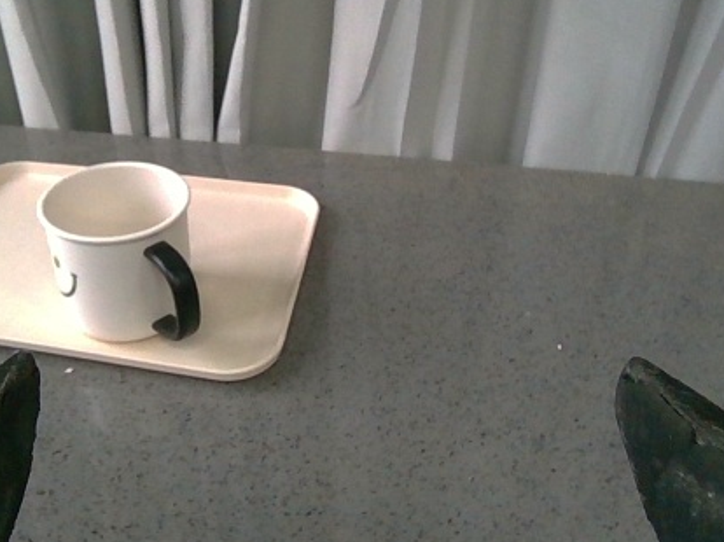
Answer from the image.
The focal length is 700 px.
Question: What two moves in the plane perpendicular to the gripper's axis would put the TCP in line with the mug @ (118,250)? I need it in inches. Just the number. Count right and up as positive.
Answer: (-3.8, -5.8)

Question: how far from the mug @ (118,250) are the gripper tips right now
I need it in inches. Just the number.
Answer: 12.4

